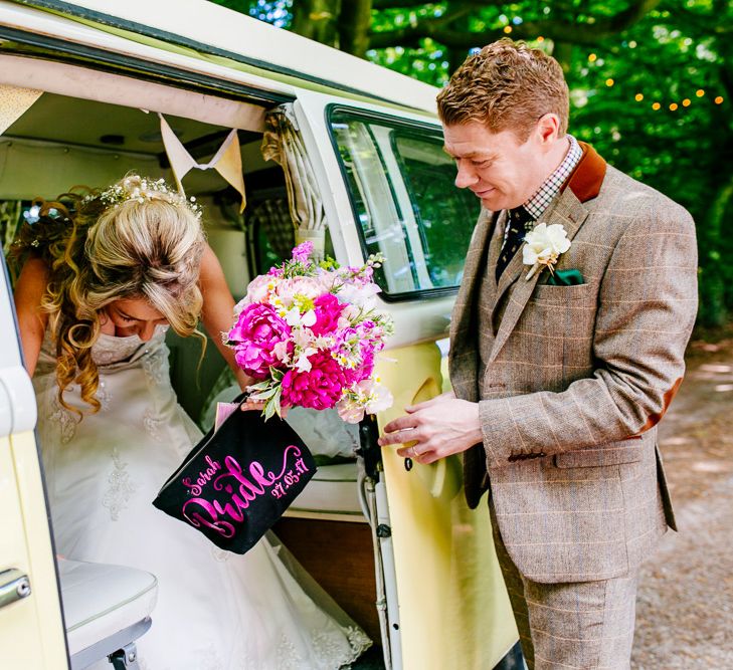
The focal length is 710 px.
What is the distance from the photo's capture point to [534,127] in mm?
1883

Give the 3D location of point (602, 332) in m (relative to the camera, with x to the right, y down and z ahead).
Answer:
(0.60, -0.01, 1.82)

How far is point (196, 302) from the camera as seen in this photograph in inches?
90.8

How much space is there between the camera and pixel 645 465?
6.54ft

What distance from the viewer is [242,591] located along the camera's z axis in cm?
255

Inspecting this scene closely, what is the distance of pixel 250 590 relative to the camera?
2.59 meters

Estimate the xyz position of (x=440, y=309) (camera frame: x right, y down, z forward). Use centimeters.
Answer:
(28, -9, 267)

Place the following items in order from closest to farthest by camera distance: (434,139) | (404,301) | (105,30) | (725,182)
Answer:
1. (105,30)
2. (404,301)
3. (434,139)
4. (725,182)

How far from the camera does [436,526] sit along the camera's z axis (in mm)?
2348

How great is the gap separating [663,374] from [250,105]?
4.73 feet

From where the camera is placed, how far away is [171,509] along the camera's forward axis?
6.05 feet

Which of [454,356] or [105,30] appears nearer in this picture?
[105,30]

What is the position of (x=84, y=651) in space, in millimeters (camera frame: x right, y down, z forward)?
(-679, 764, 1721)

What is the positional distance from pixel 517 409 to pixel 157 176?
2589 millimetres

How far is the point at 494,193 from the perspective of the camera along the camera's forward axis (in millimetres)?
1990

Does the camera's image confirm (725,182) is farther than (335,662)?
Yes

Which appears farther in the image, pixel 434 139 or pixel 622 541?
pixel 434 139

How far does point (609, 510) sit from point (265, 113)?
159 cm

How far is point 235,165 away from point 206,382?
1.48 m

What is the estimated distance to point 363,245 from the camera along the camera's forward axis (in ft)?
7.70

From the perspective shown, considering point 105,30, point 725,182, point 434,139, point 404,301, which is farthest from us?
point 725,182

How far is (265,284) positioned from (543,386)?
0.80 m

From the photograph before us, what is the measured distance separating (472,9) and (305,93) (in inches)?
216
